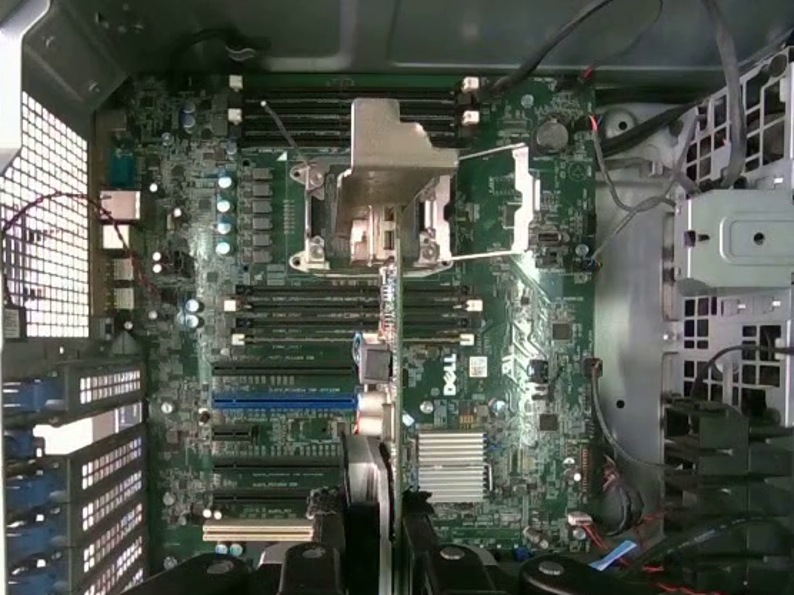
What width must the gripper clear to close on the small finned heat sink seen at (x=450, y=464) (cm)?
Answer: Something like 4.2cm.
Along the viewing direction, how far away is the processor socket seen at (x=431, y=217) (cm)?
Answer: The processor socket seen at (x=431, y=217) sits about 34.8cm away.
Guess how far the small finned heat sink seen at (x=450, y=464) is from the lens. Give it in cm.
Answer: Roughly 35.5cm from the viewpoint.
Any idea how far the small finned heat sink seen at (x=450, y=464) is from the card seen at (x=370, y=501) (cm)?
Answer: About 22.3cm apart.
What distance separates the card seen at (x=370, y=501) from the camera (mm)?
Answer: Approximately 143mm.
